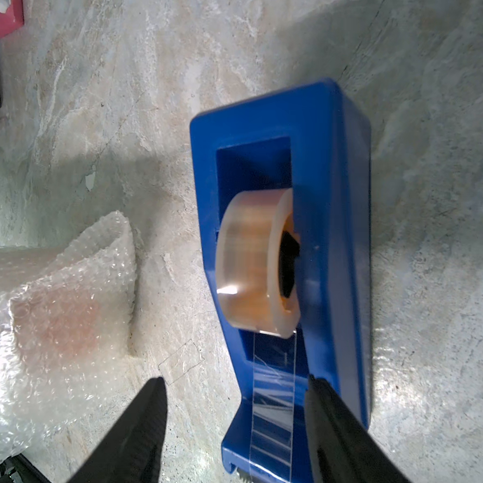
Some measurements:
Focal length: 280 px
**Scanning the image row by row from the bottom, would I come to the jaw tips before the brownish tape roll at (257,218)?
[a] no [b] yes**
b

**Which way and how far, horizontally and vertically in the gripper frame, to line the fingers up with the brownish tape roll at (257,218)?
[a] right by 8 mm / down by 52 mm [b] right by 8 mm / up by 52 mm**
b

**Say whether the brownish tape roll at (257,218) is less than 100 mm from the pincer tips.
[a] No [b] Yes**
b

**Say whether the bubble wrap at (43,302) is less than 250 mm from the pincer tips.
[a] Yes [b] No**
a

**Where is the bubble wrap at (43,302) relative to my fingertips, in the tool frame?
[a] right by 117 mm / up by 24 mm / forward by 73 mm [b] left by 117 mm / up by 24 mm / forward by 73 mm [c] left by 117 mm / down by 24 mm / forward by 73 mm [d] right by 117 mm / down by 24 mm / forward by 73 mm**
c

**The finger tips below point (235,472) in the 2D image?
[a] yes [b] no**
b

